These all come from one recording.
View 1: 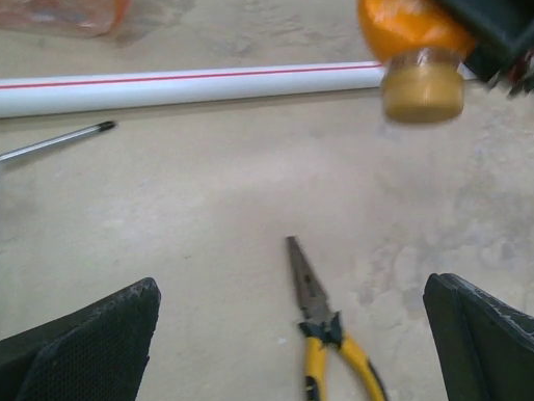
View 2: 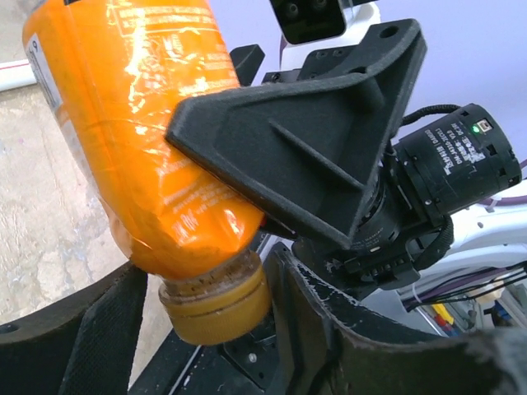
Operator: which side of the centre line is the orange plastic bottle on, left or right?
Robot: Left
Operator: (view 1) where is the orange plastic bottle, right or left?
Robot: Right
